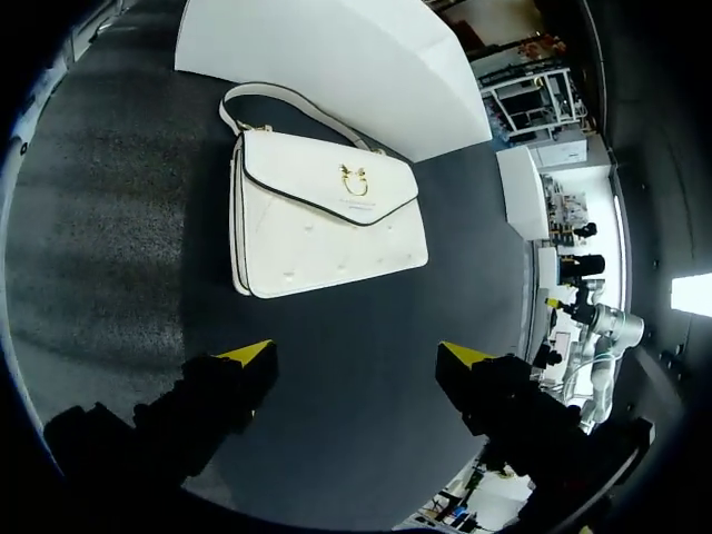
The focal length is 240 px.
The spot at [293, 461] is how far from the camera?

21.0 centimeters

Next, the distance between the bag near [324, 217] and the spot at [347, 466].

35.4 centimeters

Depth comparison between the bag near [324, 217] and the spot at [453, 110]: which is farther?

The spot at [453, 110]

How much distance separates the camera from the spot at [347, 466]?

26.1 centimeters

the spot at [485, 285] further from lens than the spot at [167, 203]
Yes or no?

Yes

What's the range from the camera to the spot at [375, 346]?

29.8 centimeters

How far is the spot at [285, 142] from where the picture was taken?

15.9 centimeters

